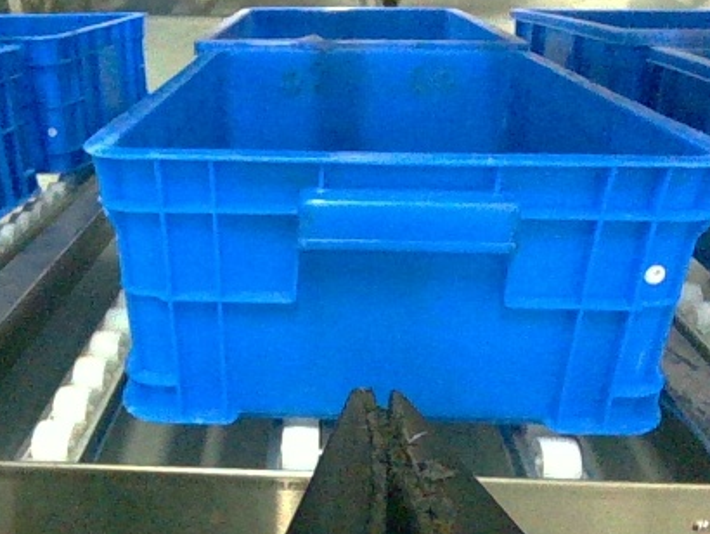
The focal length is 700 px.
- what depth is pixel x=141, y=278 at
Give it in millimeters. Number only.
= 358
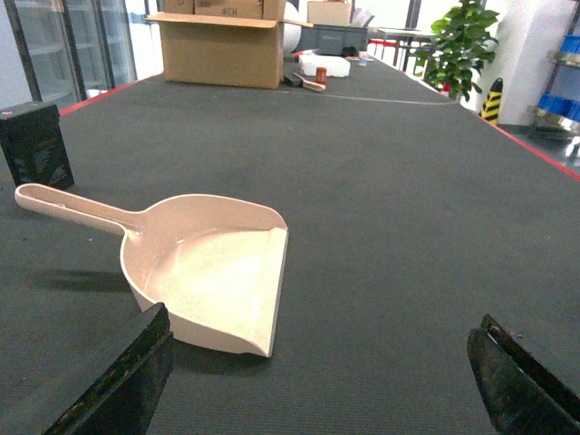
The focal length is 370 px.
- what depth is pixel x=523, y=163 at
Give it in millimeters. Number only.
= 825
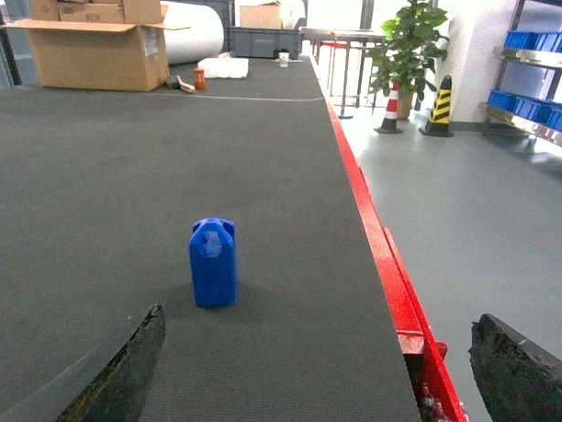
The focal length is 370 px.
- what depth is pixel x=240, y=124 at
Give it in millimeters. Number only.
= 1102
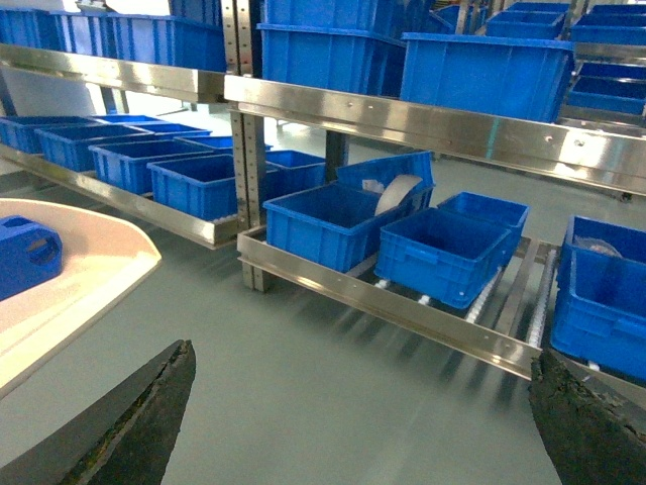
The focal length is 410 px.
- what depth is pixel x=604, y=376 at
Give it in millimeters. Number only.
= 940
